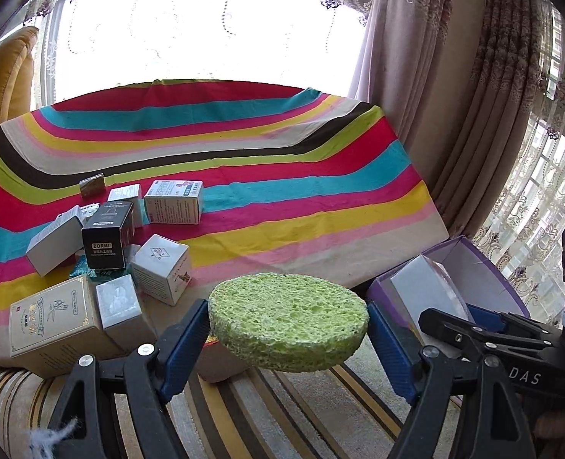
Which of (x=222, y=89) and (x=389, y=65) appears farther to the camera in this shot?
(x=222, y=89)

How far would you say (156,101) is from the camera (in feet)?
1.613

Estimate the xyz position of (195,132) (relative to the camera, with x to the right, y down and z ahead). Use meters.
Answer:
(-0.224, -0.252, 0.544)

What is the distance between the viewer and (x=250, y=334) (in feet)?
0.253

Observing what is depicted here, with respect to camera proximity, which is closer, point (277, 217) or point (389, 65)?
point (277, 217)

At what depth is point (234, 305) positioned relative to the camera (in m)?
0.097

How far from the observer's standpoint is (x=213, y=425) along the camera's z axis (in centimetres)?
9.5

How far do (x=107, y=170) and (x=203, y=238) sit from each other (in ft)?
0.954

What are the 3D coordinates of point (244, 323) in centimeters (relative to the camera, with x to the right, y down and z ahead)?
(-1.4, 3.5, 8.3)

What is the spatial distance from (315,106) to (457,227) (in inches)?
31.40

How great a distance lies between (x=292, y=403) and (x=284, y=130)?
1.968 ft

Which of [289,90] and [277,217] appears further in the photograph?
[289,90]

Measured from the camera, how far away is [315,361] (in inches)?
2.98

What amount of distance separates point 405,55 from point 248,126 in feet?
1.512

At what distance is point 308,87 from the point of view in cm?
69.0

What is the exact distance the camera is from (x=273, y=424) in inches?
3.90

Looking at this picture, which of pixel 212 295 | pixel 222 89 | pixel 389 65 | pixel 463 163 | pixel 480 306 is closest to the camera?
pixel 212 295

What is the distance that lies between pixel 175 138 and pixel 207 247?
0.394 metres

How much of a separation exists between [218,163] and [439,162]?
991mm

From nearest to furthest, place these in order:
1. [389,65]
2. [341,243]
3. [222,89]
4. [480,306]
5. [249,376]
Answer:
[249,376], [341,243], [480,306], [389,65], [222,89]

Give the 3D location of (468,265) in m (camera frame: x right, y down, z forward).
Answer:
(0.383, 0.070, 0.372)

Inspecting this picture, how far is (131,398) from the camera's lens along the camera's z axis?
1.69 inches

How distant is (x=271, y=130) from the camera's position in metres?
0.599
